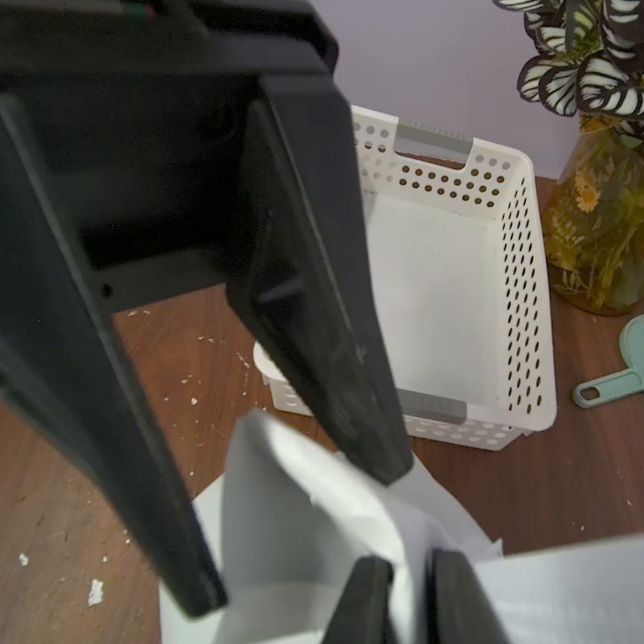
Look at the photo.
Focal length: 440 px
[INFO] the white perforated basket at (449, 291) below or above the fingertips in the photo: Above
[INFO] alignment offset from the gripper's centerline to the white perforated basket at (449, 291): Right 6 cm, down 8 cm
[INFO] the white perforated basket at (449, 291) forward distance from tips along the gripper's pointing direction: 37 cm
